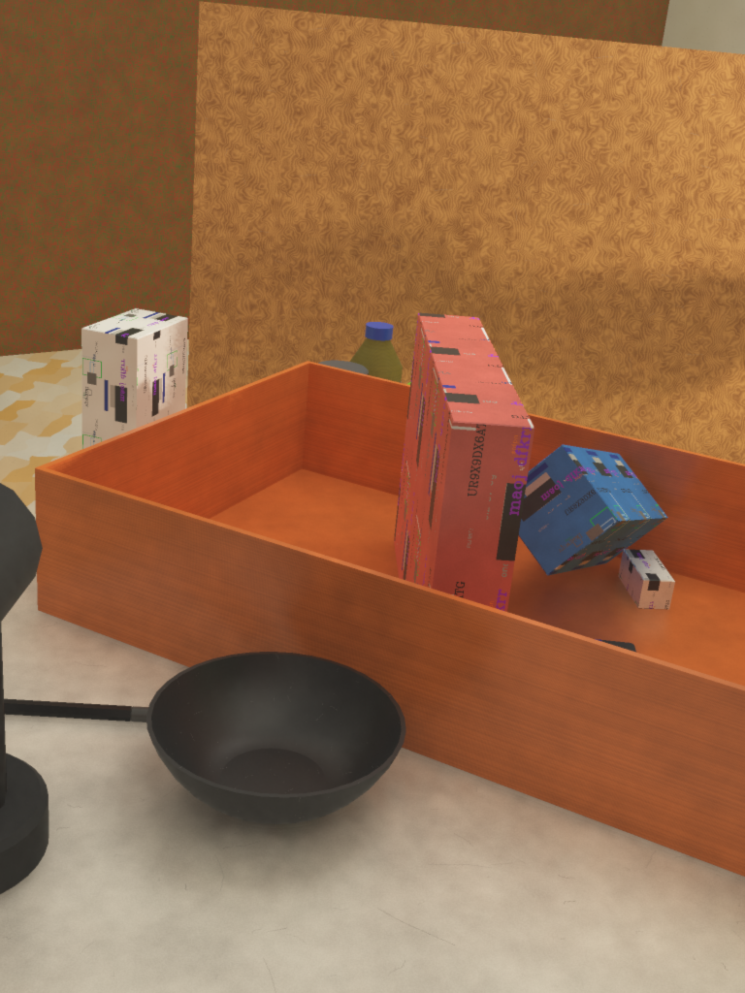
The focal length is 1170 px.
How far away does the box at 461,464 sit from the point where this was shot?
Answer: 29.6 inches
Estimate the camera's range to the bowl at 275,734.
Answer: 30.7 inches
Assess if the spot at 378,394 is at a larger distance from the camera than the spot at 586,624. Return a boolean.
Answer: True
